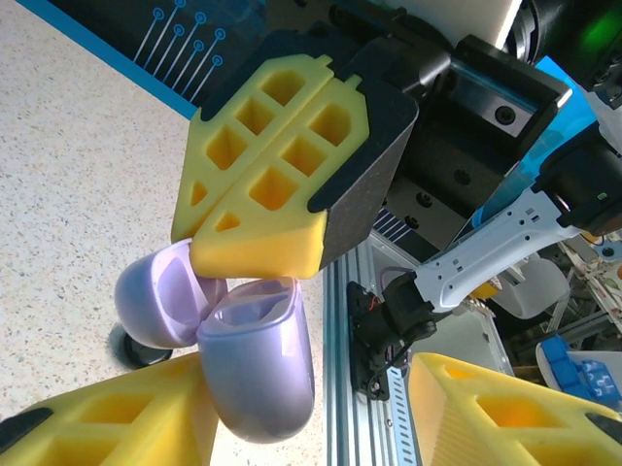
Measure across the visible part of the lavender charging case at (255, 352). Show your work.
True size ~ 3.8 cm
Opposite edges: (243, 285), (271, 441)
Size in pixels = sqrt((271 - 243)**2 + (441 - 285)**2) = 158 px
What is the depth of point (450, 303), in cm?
50.1
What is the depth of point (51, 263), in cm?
35.7
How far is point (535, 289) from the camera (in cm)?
183.0
